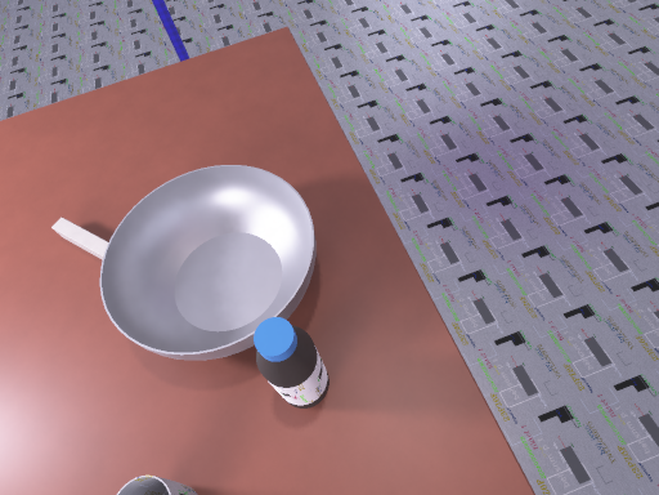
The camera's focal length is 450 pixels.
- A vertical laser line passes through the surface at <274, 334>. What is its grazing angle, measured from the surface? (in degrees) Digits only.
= 90
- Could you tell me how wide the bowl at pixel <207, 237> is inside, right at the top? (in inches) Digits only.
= 8
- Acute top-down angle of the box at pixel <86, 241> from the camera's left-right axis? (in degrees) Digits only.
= 30
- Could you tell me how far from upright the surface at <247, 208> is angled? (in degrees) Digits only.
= 49
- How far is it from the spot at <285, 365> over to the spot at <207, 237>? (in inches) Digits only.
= 10
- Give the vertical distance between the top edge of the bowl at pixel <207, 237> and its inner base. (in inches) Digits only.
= 3
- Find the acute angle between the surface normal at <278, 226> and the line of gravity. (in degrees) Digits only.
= 37
